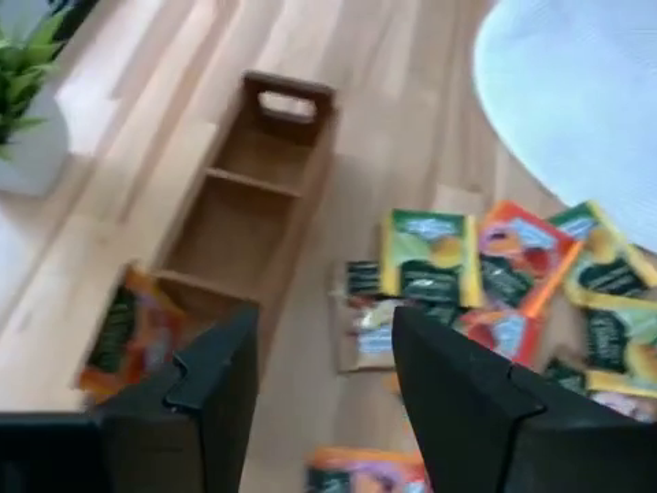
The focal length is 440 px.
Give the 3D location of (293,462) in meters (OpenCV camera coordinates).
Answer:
(-0.021, 0.126, 0.256)

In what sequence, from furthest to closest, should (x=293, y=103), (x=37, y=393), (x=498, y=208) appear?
(x=293, y=103), (x=498, y=208), (x=37, y=393)

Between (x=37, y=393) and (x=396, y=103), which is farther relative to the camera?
(x=396, y=103)

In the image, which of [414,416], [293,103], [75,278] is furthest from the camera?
[293,103]

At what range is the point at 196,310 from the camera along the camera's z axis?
27.7 centimetres

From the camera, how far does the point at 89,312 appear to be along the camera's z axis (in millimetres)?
287

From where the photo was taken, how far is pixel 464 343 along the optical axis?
0.085 metres

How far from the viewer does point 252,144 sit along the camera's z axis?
35.2cm

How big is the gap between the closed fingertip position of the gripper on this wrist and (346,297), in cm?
19.7

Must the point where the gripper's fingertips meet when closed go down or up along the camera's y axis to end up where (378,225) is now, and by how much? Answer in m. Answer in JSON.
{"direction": "up", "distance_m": 0.036}

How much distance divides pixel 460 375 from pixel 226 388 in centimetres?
3.8

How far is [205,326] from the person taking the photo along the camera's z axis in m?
0.287

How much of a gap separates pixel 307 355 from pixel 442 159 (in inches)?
7.80

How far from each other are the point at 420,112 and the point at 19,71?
0.303 metres

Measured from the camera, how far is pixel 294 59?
41.9cm

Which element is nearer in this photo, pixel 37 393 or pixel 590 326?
pixel 37 393

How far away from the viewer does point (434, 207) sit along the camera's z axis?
350 millimetres

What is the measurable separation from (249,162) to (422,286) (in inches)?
6.38

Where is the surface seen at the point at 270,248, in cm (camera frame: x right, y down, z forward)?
(-4.2, 0.2, 31.4)

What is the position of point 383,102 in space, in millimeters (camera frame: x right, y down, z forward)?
(49, -129, 400)

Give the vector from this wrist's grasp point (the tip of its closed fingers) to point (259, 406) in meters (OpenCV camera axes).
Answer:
(-0.045, 0.078, 0.160)

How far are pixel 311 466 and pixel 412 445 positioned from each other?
0.202 feet

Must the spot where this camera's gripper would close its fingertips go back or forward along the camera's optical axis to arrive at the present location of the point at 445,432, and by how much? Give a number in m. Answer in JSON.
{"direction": "back", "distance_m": 0.030}

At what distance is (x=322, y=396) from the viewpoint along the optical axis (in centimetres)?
27.5

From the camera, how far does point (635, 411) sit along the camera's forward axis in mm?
283

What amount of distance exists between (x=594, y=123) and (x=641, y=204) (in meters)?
0.085

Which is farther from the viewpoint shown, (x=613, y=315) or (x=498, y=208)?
(x=498, y=208)
